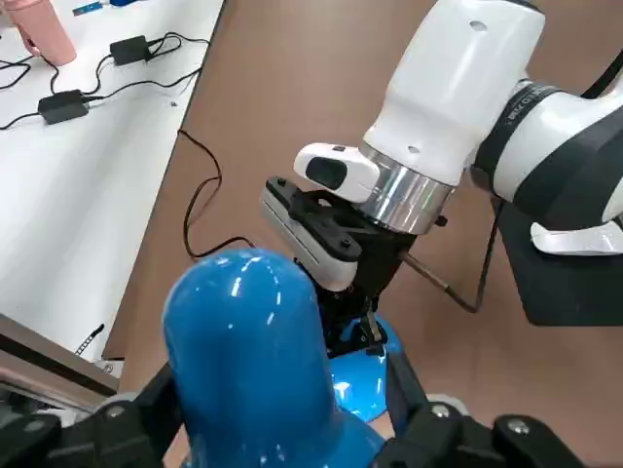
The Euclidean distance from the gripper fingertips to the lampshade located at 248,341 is 5 centimetres.
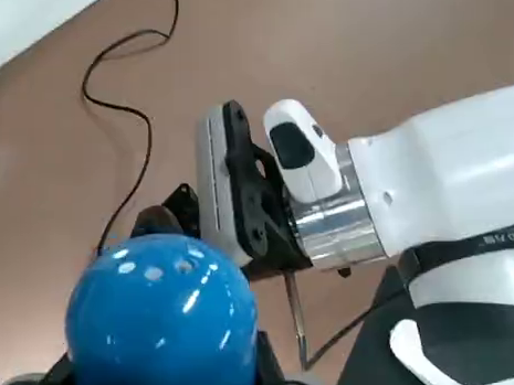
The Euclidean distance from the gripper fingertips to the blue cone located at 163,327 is 5 centimetres.
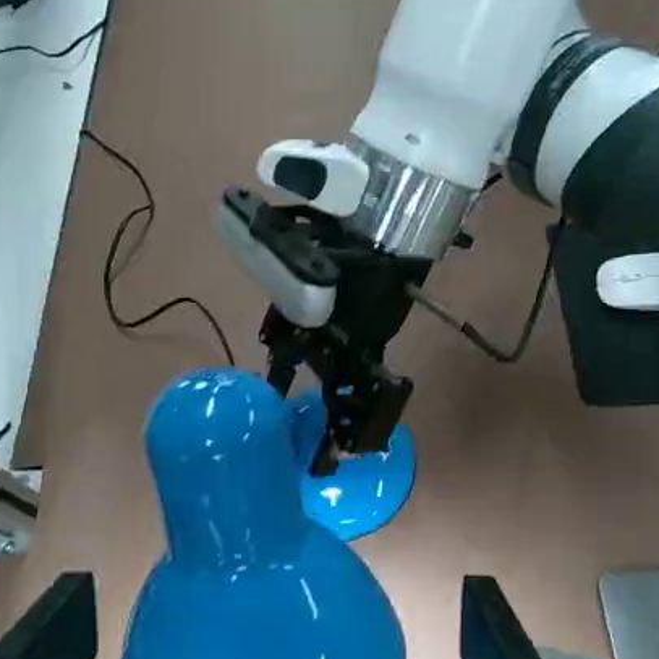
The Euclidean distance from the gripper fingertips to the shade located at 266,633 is 7 centimetres.
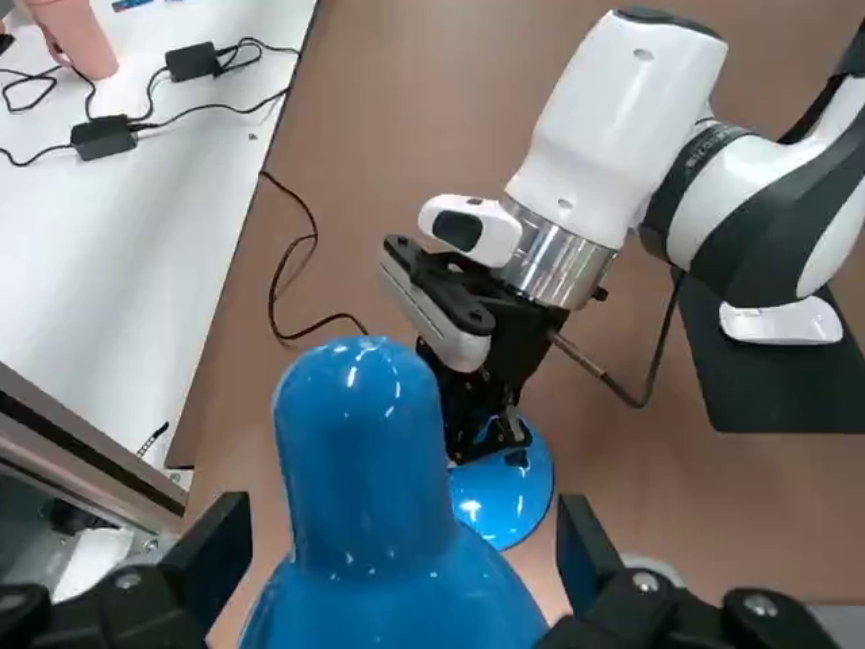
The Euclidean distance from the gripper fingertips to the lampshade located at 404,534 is 3 centimetres.
